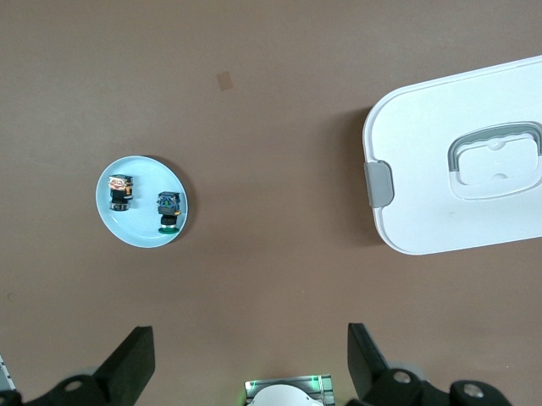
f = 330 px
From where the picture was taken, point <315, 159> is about 59.7cm away.
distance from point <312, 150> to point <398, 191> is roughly 19.4cm
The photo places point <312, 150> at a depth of 59.3cm.
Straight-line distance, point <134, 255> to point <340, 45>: 56.5cm.
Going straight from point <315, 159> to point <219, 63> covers 23.7cm.
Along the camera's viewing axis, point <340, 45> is 54.1cm out.
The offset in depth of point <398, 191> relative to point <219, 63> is -11.9cm.
